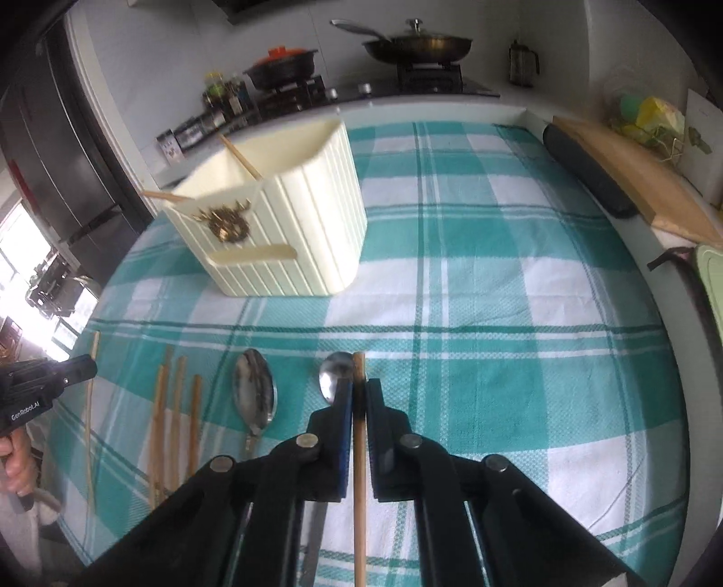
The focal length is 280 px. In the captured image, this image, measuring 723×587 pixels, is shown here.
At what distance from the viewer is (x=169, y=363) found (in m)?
0.247

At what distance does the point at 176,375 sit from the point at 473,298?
29.4cm

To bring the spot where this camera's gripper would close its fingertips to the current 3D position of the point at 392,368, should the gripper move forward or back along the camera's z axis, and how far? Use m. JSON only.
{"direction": "forward", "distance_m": 0.075}

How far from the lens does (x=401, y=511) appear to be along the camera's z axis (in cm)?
14.2

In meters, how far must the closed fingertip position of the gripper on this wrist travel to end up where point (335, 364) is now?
0.067

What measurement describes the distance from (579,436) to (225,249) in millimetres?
322

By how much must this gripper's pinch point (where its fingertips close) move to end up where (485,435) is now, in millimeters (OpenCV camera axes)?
(85, 45, 29)

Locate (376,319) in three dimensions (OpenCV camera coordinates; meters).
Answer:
(0.016, 0.005, 0.231)

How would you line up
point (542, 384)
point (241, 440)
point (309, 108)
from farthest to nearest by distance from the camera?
point (309, 108), point (241, 440), point (542, 384)

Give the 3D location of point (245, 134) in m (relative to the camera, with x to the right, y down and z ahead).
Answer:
(-0.284, -0.451, 0.556)

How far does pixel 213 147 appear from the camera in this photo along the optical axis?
1.878 feet

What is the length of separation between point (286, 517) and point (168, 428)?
23.7cm

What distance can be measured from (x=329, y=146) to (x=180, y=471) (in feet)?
0.961

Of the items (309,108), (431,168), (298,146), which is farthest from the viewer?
(309,108)

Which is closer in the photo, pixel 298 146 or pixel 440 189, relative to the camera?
pixel 298 146

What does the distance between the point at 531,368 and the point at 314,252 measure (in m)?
0.190

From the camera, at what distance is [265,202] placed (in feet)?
0.568

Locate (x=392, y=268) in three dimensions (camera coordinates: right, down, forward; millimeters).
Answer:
(33, -41, 260)

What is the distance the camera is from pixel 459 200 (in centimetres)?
30.5

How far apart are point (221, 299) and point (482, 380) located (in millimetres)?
273

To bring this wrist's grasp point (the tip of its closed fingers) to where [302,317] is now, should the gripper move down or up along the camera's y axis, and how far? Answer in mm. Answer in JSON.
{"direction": "up", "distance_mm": 32}

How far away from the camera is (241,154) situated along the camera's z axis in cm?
25.6

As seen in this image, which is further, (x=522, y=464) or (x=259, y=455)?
(x=259, y=455)

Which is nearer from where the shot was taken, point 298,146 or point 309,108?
point 298,146

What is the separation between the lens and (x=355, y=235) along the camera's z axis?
256mm

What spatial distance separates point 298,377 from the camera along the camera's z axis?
0.214m

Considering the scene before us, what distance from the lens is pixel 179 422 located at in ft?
0.668
